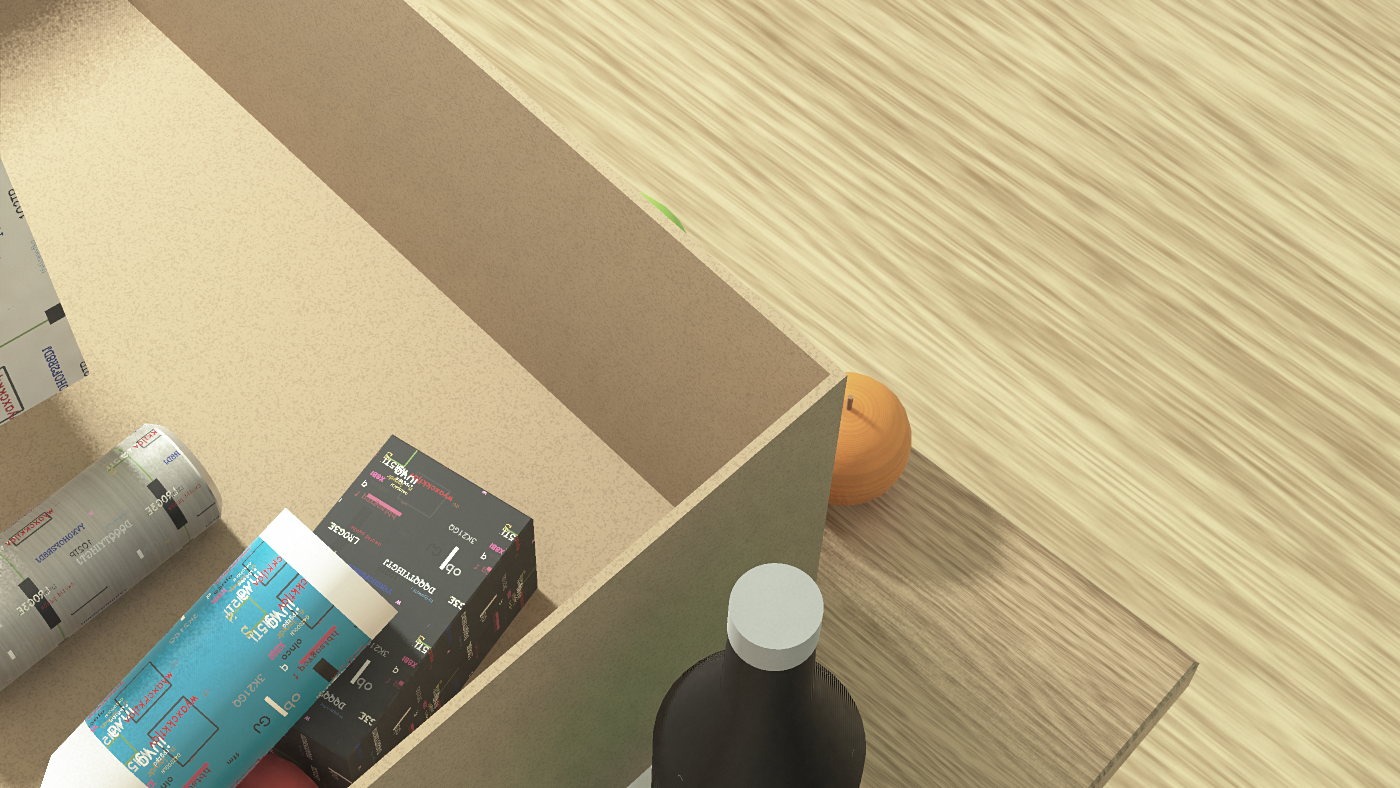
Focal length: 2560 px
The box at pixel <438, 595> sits 106.1 centimetres from the camera.
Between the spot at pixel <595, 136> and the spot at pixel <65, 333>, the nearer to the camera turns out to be the spot at pixel <65, 333>.
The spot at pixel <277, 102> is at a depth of 122.2 centimetres.
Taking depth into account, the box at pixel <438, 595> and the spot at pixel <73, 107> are 36.2 centimetres apart.
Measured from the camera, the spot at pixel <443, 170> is 111.3 centimetres away.
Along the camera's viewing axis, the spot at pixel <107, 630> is 112.4 centimetres out.
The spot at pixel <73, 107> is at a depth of 126.2 centimetres.
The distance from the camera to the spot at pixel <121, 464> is 110.6 centimetres.
